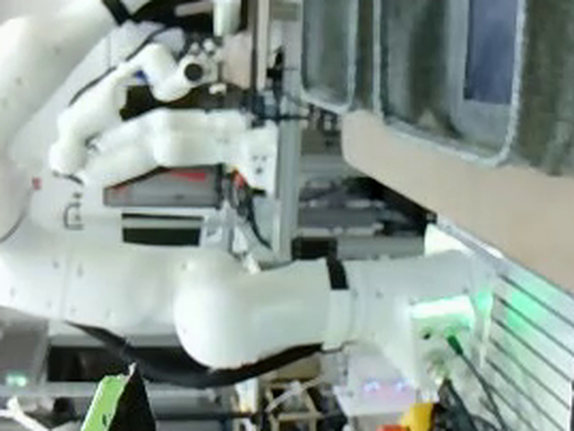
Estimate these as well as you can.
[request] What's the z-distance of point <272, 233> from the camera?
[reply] approximately 257.9 cm
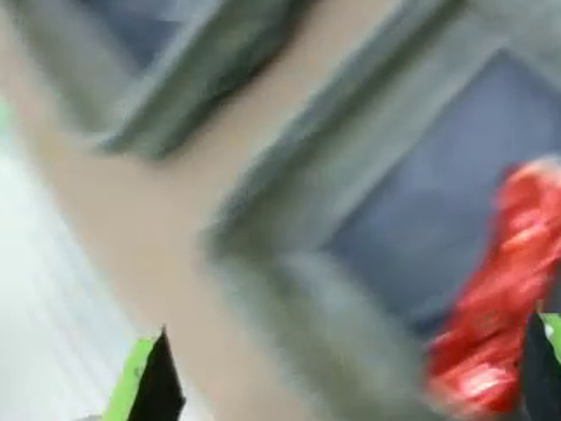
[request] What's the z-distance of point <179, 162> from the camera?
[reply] approximately 44.1 cm
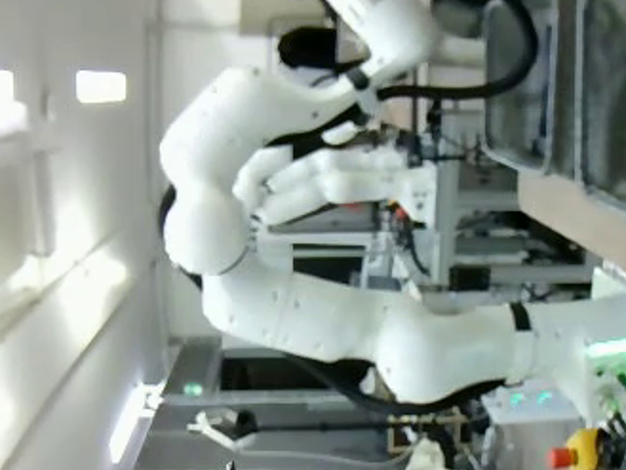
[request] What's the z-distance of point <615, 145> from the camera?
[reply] approximately 65.7 cm
